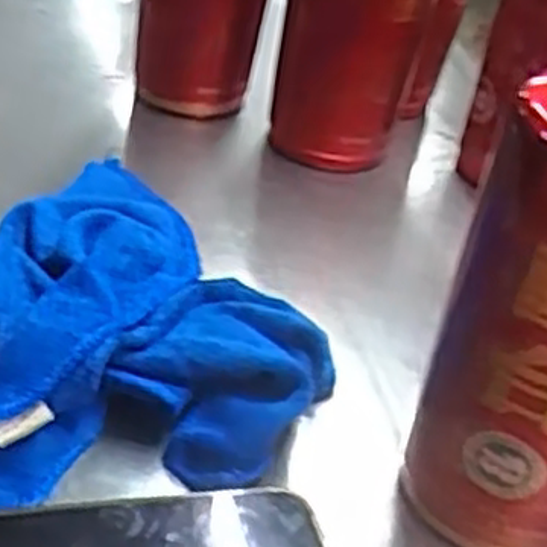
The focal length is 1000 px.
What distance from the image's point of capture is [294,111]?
1.978ft

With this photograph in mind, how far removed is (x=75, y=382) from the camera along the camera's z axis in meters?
0.39

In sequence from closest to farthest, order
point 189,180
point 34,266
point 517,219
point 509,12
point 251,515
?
point 517,219
point 251,515
point 34,266
point 509,12
point 189,180

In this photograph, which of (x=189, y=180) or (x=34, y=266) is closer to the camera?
(x=34, y=266)

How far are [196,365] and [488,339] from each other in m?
0.12

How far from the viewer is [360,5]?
0.57 m

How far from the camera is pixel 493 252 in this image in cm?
33.8

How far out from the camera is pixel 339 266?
21.45 inches

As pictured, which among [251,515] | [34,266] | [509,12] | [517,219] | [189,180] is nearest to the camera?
[517,219]

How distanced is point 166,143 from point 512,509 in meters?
0.36

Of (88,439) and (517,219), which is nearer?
(517,219)

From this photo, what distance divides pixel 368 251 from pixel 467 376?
20.7cm

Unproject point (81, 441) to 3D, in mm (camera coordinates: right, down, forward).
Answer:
(-77, 67, 393)

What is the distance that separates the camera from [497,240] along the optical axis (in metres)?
0.34

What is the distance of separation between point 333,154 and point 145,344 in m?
0.24

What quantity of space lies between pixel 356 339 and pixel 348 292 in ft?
0.14

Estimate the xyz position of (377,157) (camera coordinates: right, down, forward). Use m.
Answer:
(0.062, -0.071, 0.619)

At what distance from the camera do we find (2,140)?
1.54m

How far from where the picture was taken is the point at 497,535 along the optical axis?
374 millimetres

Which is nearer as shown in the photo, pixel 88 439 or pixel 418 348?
pixel 88 439

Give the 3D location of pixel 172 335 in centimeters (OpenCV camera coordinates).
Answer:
(-4.1, 2.5, 40.3)

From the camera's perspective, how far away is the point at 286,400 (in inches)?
15.40

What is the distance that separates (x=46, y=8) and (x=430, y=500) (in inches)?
46.01
